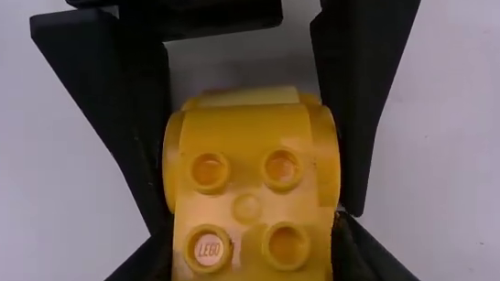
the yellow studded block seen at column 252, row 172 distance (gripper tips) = 2.5 centimetres.
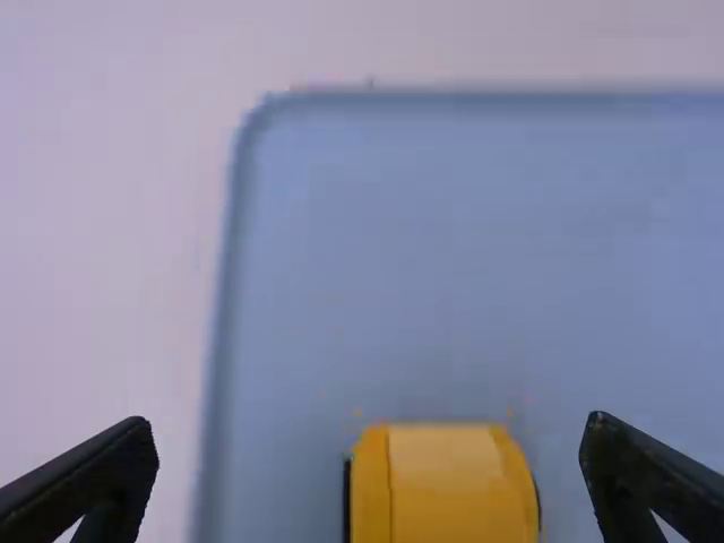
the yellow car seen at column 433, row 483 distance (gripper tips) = 3.5 centimetres.
